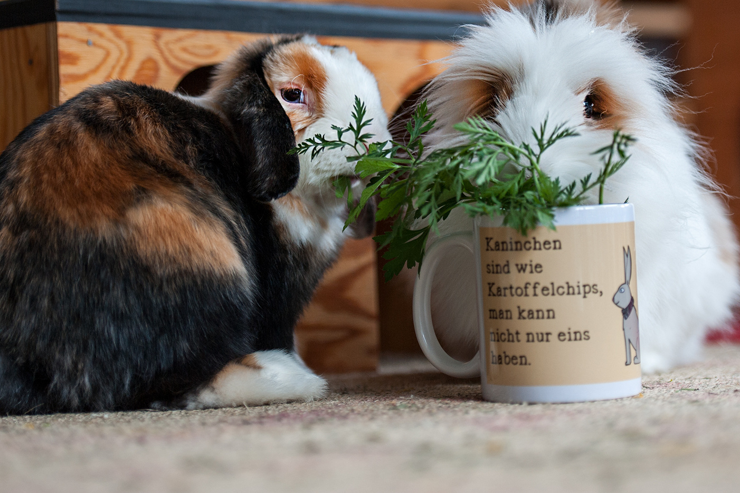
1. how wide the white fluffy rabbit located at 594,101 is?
22.8 cm
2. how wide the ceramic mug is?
9.0 cm
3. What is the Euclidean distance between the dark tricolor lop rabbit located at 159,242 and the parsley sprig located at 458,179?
16.1 cm
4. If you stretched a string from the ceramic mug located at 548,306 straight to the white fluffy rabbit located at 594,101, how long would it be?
14.0 cm
